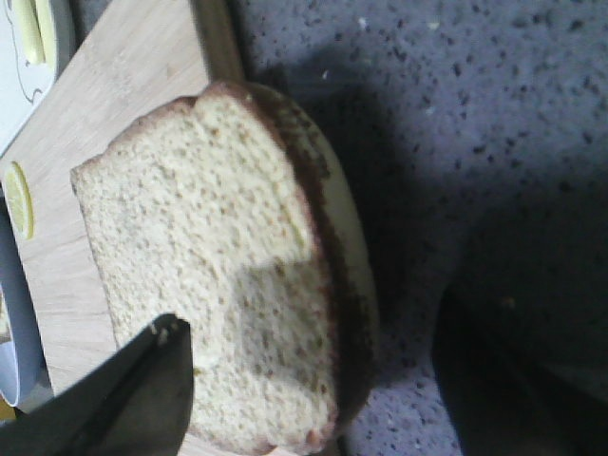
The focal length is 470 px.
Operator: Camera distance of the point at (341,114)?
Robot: around 14.0 centimeters
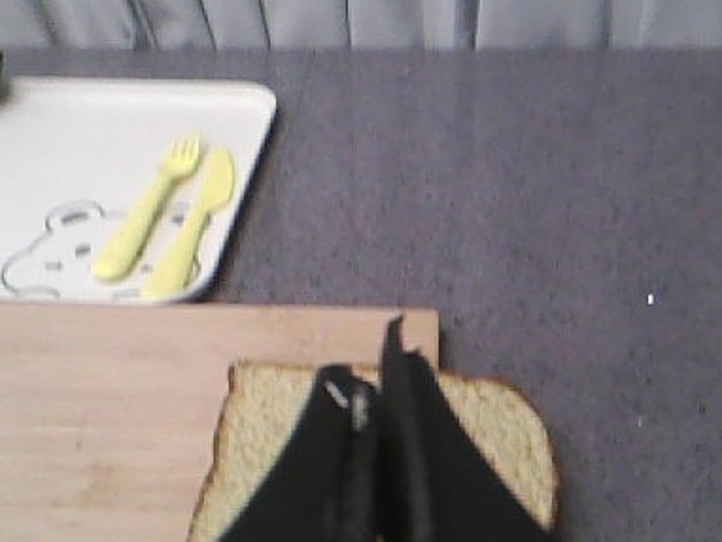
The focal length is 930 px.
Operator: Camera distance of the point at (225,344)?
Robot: around 47.4 centimeters
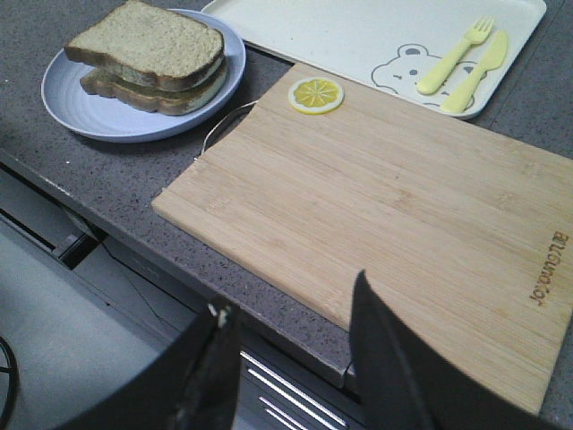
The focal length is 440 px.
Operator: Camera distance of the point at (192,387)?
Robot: around 7.4 centimeters
